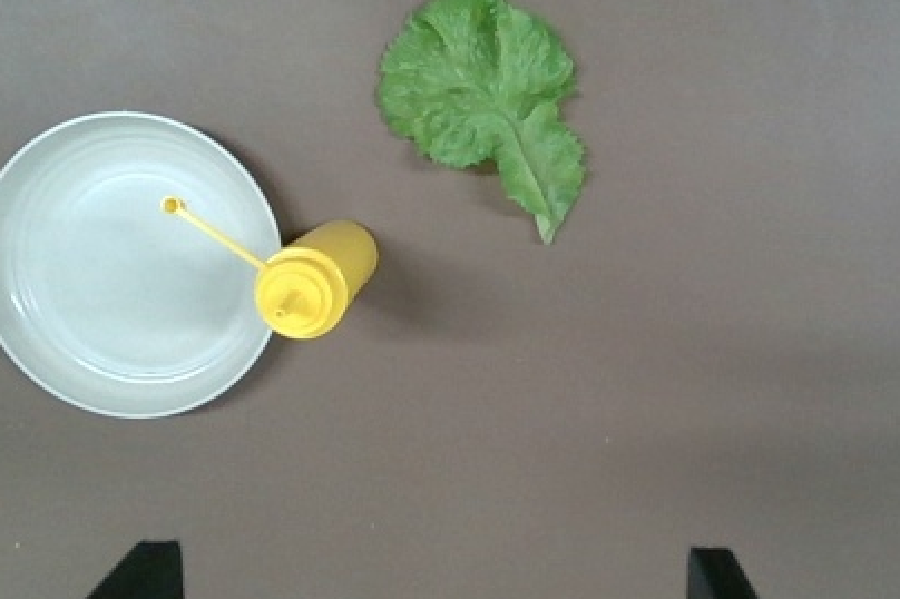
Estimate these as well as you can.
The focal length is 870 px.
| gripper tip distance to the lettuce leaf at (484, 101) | 16.4 in |
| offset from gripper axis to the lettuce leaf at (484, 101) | Right by 0.2 in; up by 4.4 in |
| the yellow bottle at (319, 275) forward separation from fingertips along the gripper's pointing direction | 10.5 in |
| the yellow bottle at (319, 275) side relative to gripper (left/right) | Left |
